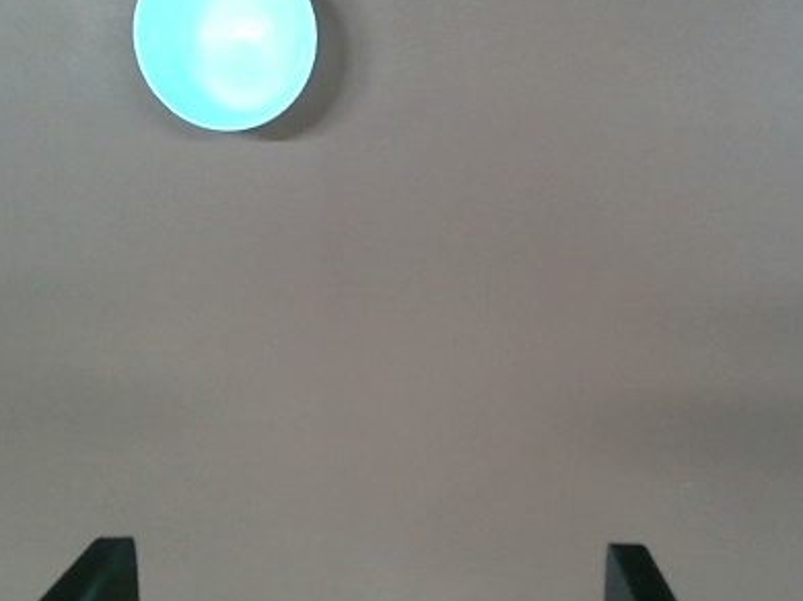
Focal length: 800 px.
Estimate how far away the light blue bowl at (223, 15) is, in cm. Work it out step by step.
True size ≈ 11.9 cm
Edge pixels: (134, 33), (316, 33)
Size in the image = 316 − 134 = 182 px
Distance from the camera = focal length × true size / size in the image = 800 × 11.9 / 182 = 52.3 cm
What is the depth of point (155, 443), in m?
0.611
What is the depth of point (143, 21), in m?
0.520
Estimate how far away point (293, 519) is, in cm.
61.6
